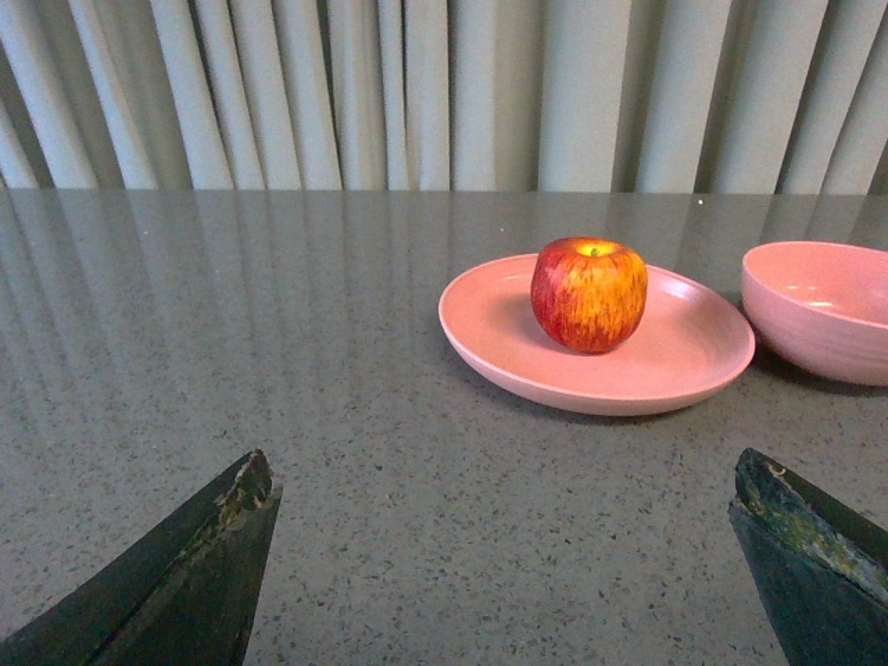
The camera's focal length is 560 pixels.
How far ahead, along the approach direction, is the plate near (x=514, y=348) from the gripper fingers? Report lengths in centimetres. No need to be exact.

about 23 centimetres

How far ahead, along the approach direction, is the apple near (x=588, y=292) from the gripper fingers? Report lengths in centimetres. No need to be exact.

about 21 centimetres

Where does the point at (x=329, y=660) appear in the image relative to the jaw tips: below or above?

below

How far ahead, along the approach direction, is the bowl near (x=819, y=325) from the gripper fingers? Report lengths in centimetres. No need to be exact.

about 18 centimetres

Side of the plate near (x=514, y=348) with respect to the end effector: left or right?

right

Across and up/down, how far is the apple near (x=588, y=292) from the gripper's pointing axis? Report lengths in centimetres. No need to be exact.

right: 7 centimetres, down: 7 centimetres

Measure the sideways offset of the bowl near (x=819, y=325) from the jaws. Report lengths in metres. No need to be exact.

right: 0.20 metres

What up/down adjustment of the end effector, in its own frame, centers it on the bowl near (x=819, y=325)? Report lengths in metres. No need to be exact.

down: 0.07 metres

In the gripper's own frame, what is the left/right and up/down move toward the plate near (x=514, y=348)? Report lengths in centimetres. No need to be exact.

right: 4 centimetres, down: 11 centimetres

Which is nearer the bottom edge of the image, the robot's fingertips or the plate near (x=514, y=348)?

the robot's fingertips

